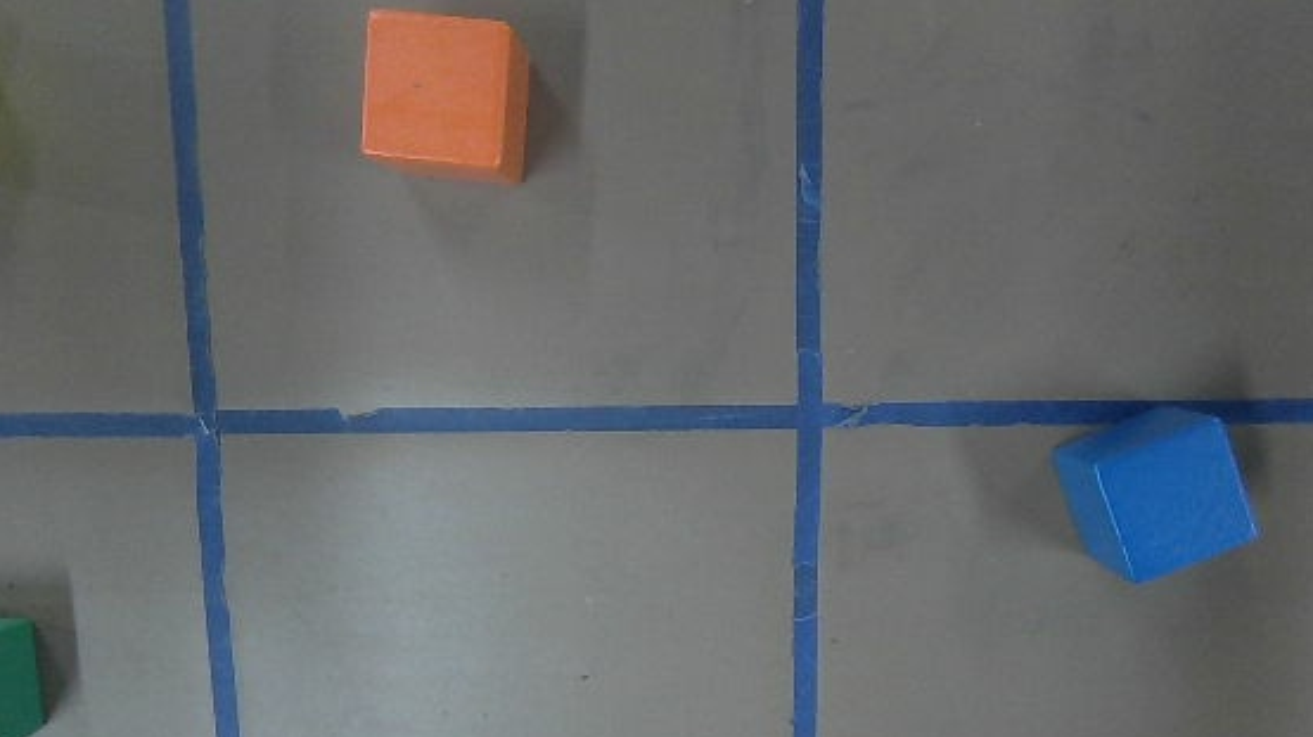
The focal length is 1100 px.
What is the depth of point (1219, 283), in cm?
43.4
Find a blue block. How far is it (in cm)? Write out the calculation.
Position in the image: (1150, 486)
Endpoints: (1074, 522), (1237, 464)
Size in the image = √((1237 - 1074)² + (522 - 464)²) = 173 px
True size ≈ 6.3 cm
Depth = focal length × true size / size in the image = 1100 × 6.3 / 173 = 40.1 cm
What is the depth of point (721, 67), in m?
0.421
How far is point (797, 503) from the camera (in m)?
0.450
